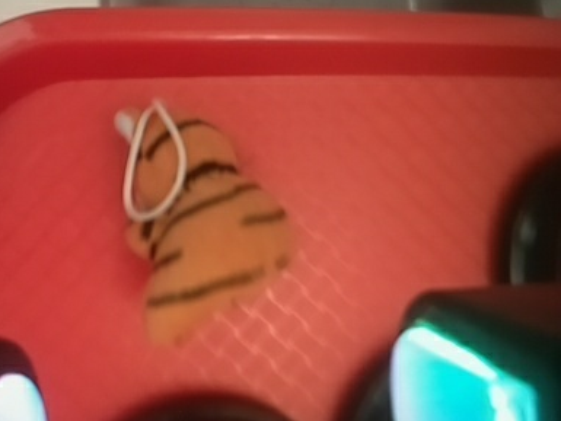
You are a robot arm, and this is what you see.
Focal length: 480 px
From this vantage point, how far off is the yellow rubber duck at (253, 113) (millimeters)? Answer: There isn't a yellow rubber duck in this view.
How far does point (83, 41) lie from the point of view of this shot (millimeters)? Answer: ~131 mm.
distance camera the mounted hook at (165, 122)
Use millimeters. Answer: I can't find the mounted hook in this picture.
